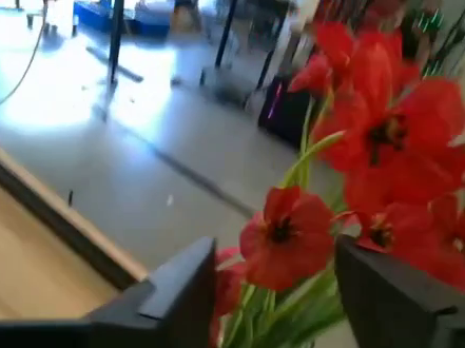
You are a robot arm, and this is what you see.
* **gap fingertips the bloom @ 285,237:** 0.004 metres
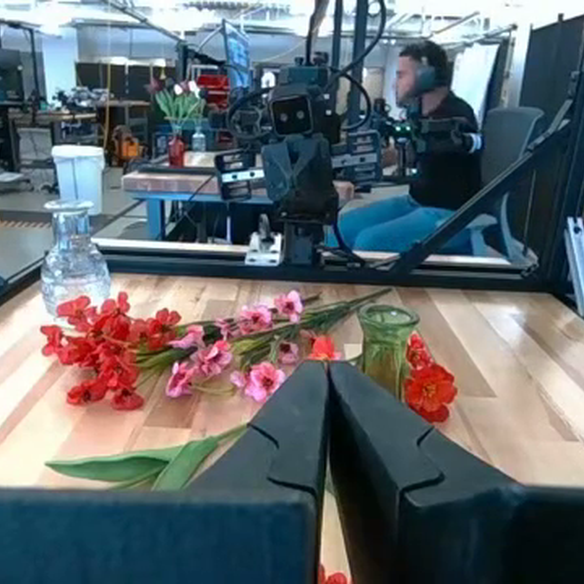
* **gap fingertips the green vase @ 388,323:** 0.203 metres
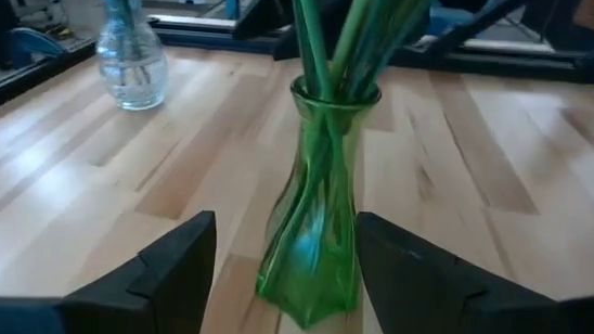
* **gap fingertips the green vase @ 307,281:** 0.089 metres
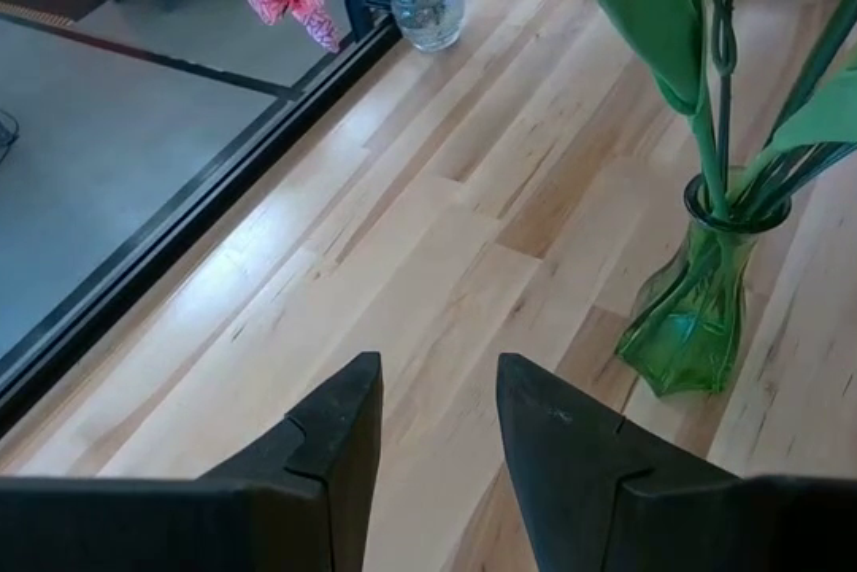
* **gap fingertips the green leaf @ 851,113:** 0.139 metres
